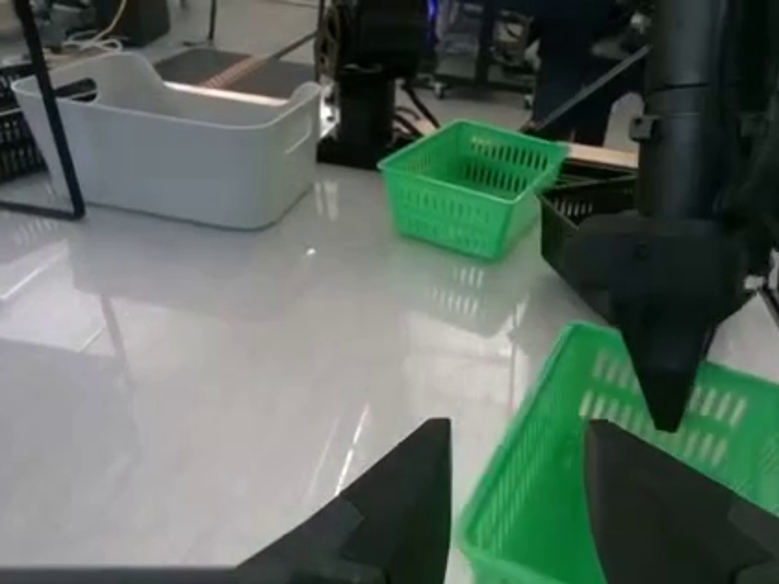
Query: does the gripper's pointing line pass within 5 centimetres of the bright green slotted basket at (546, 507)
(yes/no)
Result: no
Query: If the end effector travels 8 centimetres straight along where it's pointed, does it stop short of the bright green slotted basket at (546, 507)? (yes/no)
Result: yes
